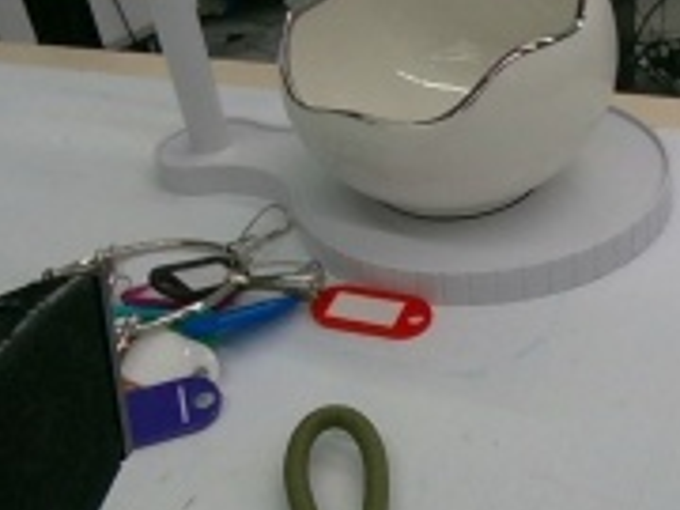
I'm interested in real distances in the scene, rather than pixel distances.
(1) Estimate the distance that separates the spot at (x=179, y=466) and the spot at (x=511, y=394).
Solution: About 108 mm apart.
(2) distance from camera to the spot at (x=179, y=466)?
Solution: Close to 264 mm.
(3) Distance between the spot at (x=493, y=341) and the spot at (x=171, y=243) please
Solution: The distance is about 161 mm.
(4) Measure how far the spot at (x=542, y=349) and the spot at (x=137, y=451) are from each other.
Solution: About 139 mm, straight-line.
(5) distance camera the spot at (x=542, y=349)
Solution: 280 mm from the camera.
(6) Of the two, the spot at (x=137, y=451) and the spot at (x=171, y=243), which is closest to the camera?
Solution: The spot at (x=137, y=451) is in front.
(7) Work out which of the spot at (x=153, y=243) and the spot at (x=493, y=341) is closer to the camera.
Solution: Closer: the spot at (x=493, y=341)
